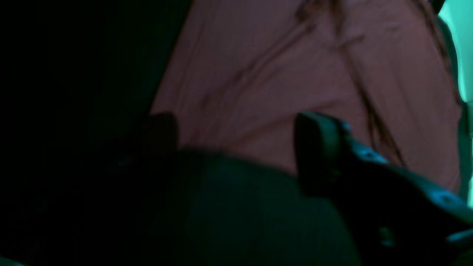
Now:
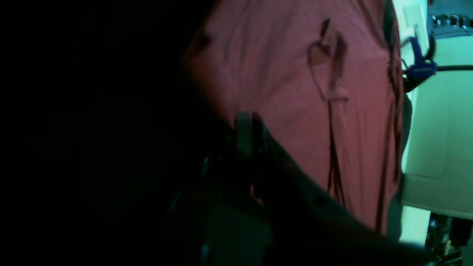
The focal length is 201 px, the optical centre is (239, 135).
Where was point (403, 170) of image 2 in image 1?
[464, 98]
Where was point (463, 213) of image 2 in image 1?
out of view
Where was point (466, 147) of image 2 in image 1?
out of view
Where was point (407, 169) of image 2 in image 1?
[467, 96]
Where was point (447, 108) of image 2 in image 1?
out of view
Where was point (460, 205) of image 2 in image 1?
out of view
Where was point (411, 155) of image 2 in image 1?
[470, 81]
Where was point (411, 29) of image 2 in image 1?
out of view
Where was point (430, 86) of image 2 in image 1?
out of view
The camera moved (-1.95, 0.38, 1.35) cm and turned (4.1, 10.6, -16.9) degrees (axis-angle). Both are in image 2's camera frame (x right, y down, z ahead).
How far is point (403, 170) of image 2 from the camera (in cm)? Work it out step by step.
Same point in image 1: (464, 98)
Lens distortion: too large to triangulate
Estimated depth ≈ 71.9 cm
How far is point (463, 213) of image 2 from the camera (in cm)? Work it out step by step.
Same point in image 1: out of view, so can't triangulate
Estimated depth ≈ 56.8 cm
